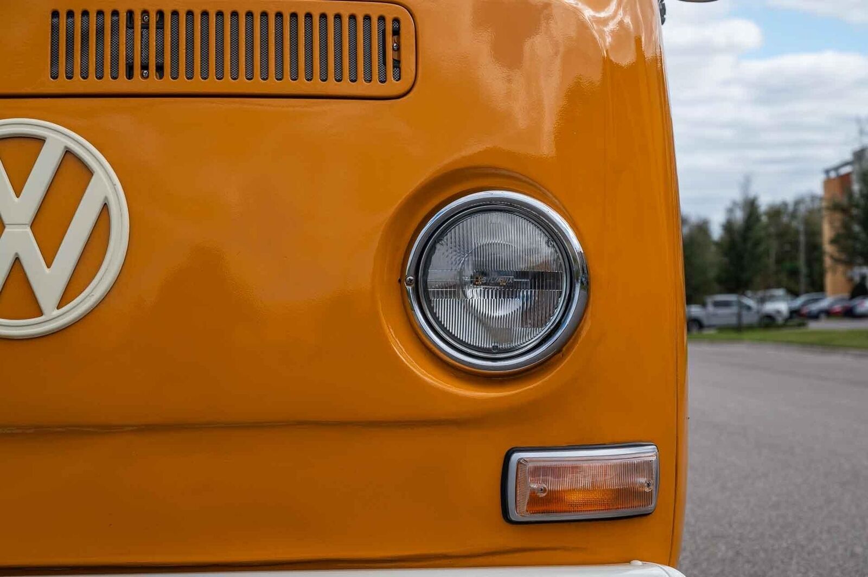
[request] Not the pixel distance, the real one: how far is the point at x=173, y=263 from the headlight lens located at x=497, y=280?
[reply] 0.36 metres
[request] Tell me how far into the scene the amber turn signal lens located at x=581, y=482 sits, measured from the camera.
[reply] 1.51 metres
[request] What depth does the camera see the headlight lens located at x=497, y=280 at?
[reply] 1.50 metres
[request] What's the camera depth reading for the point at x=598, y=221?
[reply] 1.51 metres
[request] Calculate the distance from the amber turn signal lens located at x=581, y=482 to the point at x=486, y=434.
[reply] 0.12 metres
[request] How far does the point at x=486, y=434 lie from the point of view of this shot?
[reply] 1.49 metres
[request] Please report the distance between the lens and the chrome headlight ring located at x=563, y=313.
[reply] 1.50 metres
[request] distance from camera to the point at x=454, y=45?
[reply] 1.52 metres
